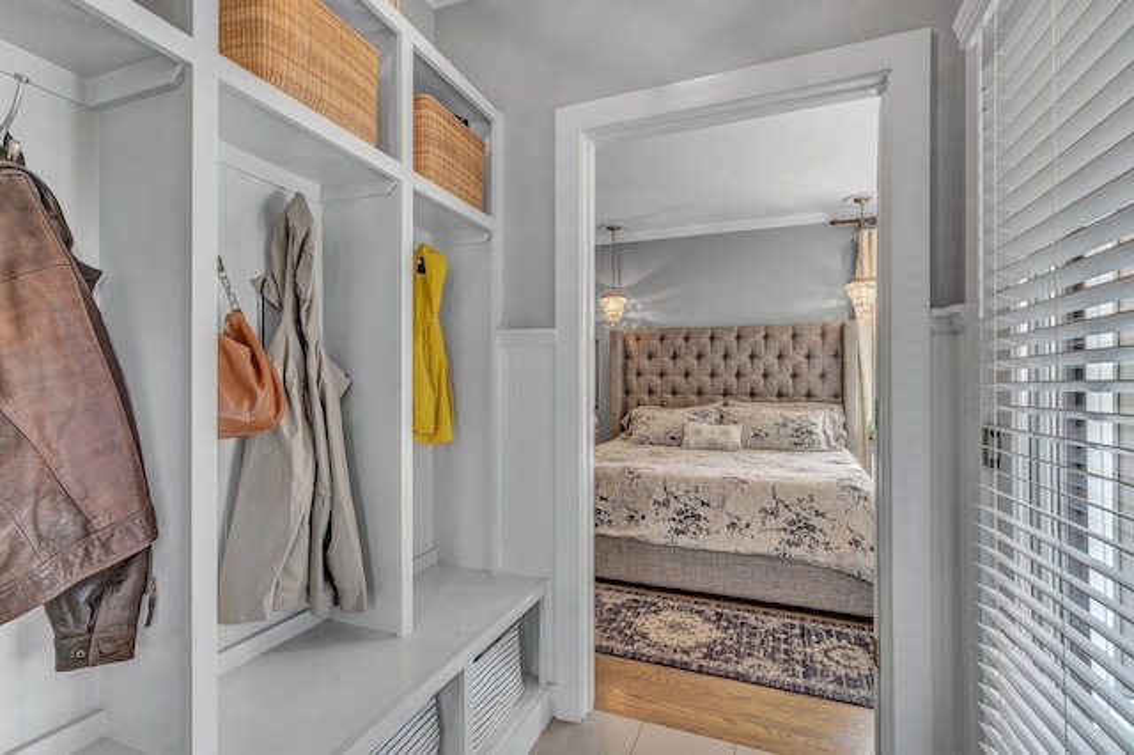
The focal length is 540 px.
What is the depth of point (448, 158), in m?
1.64
